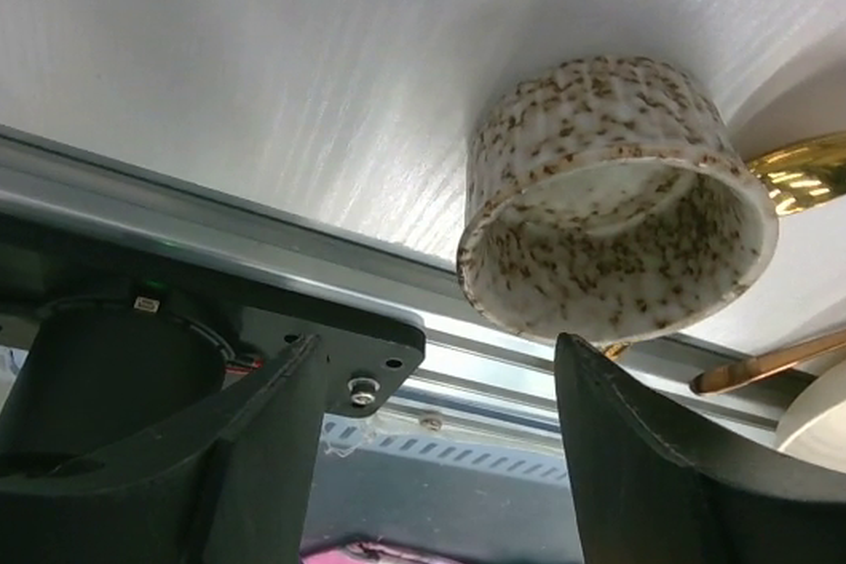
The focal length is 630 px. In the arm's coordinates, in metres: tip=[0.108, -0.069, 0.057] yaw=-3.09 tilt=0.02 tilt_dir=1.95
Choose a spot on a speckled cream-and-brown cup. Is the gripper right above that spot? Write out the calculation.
Speckled cream-and-brown cup: at (620, 224)
Where the gripper would land: (438, 191)
Gap right in the image ~ 0.053 m
Gap up in the image ~ -0.007 m
Image right, in the arm's axes = (cos(yaw), sin(yaw)) = (cos(-3.09), sin(-3.09)) = (-0.999, -0.052)
Image up, in the arm's axes = (-sin(yaw), cos(yaw)) = (0.052, -0.999)
Move = gap right * image right + gap up * image up = 0.053 * (-0.999, -0.052) + (-0.007) * (0.052, -0.999) = (-0.053, 0.004) m
New position = tip + move = (0.108, -0.069) + (-0.053, 0.004) = (0.055, -0.065) m
Distance to move = sqrt((-0.053)**2 + 0.004**2) = 0.053 m
Lined up (within 0.02 m)? 0.053 >= 0.02, so no
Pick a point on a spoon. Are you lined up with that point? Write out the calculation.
Spoon: at (806, 173)
Where the gripper would land: (438, 191)
Gap right in the image ~ 0.094 m
Gap up in the image ~ 0.019 m
Image right, in the arm's axes = (cos(yaw), sin(yaw)) = (cos(-3.09), sin(-3.09)) = (-0.999, -0.052)
Image up, in the arm's axes = (-sin(yaw), cos(yaw)) = (0.052, -0.999)
Move = gap right * image right + gap up * image up = 0.094 * (-0.999, -0.052) + 0.019 * (0.052, -0.999) = (-0.093, -0.024) m
New position = tip + move = (0.108, -0.069) + (-0.093, -0.024) = (0.015, -0.093) m
Distance to move = sqrt((-0.093)**2 + (-0.024)**2) = 0.096 m
Lined up (within 0.02 m)? 0.096 >= 0.02, so no
